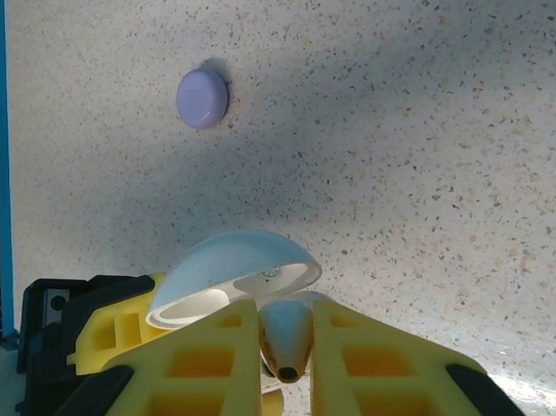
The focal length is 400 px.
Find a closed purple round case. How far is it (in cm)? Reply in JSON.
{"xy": [203, 97], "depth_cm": 31.6}
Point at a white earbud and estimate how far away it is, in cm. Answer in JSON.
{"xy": [288, 342], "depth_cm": 8.0}
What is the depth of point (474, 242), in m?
0.22
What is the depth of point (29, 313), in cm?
15.9
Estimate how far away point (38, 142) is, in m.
0.54
